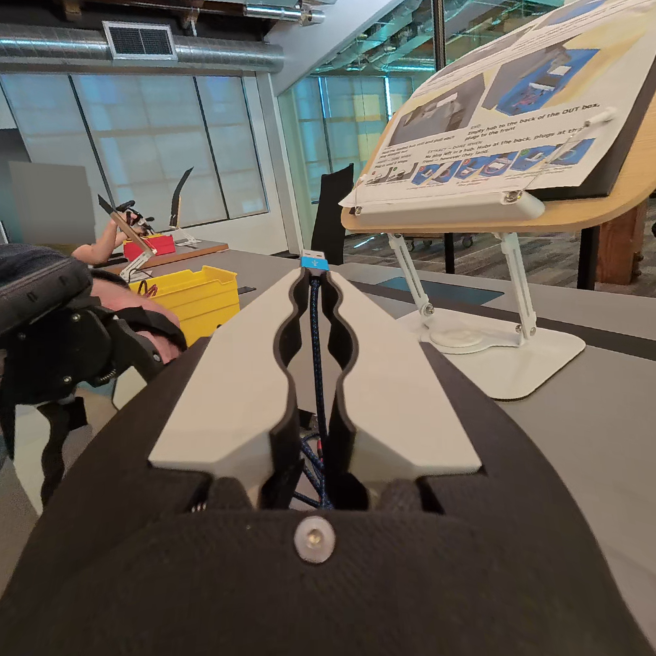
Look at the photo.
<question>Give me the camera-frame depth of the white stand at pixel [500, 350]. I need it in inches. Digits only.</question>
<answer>15.6</answer>
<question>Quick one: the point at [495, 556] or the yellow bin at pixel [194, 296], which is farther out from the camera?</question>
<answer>yellow bin at pixel [194, 296]</answer>
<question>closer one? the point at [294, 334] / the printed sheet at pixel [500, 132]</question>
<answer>point at [294, 334]</answer>
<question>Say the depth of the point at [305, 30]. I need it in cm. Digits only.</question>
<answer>389.9</answer>
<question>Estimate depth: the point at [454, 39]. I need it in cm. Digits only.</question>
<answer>419.1</answer>
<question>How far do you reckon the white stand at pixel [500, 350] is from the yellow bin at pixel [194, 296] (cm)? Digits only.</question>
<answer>44.2</answer>
